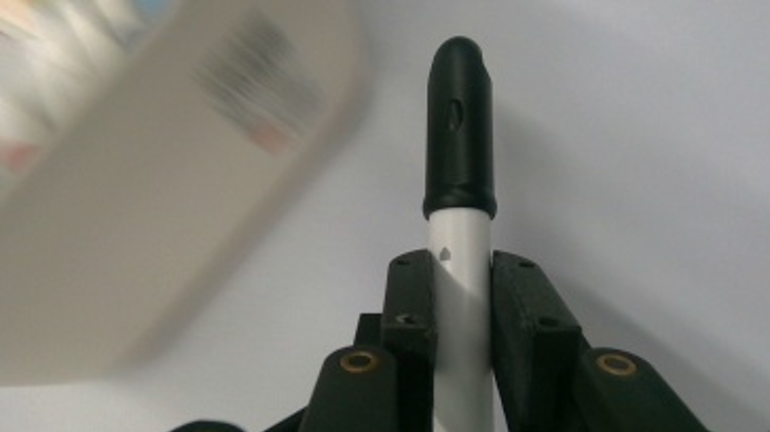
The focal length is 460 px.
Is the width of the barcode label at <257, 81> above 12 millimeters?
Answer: Yes
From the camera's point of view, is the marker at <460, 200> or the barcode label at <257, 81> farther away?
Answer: barcode label
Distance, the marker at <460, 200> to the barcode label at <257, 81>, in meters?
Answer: 0.066
